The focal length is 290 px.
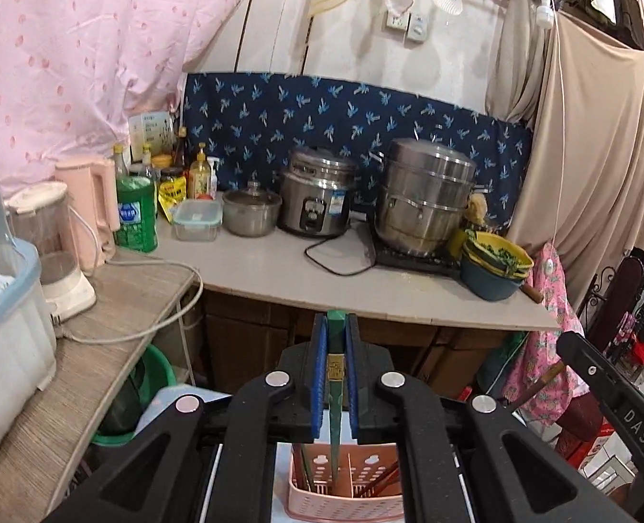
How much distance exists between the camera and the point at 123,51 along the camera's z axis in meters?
0.557

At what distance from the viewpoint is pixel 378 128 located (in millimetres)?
1010

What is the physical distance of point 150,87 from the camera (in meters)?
0.762

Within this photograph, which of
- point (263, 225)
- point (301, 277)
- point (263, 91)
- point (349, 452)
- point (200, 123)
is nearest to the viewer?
point (349, 452)

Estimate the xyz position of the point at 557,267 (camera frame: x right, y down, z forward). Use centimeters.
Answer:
(93.5, 4.1, 89.9)

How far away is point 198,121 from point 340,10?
75.7cm

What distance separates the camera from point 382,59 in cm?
97.5

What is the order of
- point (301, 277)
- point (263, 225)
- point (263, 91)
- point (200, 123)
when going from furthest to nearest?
1. point (200, 123)
2. point (263, 91)
3. point (263, 225)
4. point (301, 277)

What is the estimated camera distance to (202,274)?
2.213 feet

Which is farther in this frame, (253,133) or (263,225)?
(253,133)

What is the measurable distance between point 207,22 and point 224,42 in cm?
16.7

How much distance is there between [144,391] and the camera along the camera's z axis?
24.45 inches

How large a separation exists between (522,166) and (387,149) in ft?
1.913

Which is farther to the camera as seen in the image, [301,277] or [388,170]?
[388,170]

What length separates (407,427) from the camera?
0.062 m

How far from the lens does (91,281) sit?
1.656 feet

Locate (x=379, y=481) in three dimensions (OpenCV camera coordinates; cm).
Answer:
(6.4, 26.5, 27.5)

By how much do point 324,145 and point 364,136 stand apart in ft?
0.516

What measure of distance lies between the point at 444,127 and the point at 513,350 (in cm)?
88.6

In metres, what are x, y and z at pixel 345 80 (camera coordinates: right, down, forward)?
(0.080, -0.662, 0.932)

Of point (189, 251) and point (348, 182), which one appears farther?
point (348, 182)

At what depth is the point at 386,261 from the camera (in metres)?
0.863

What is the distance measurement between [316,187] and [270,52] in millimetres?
675
